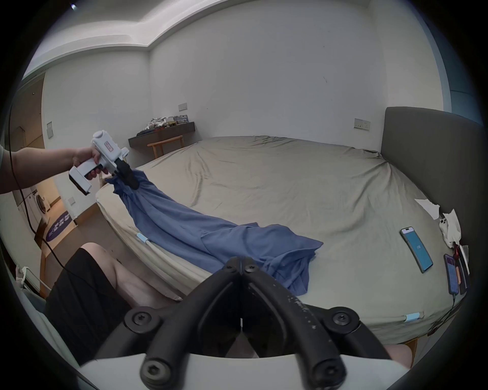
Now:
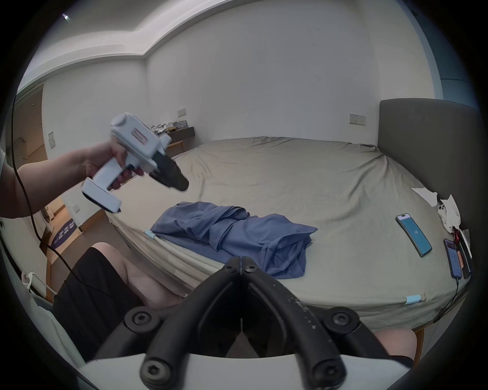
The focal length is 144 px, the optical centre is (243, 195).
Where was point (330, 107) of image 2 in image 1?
[335, 111]
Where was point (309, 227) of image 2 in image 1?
[314, 241]
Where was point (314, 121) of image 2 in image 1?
[317, 124]
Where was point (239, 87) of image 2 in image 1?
[243, 85]
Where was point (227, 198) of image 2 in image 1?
[226, 202]
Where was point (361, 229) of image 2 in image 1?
[366, 243]
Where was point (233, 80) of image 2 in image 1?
[237, 77]
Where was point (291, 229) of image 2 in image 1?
[295, 243]
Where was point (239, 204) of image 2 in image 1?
[238, 209]
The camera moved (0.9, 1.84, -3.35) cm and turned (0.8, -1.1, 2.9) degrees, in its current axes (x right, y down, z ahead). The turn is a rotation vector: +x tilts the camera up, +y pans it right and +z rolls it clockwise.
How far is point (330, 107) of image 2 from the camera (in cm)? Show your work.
Match in image 1: (335, 111)
Lens distortion: too large to triangulate
Estimated depth ~ 106.2 cm
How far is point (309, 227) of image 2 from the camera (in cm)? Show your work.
Match in image 1: (314, 241)
Lens distortion: too large to triangulate
Estimated depth ~ 27.1 cm
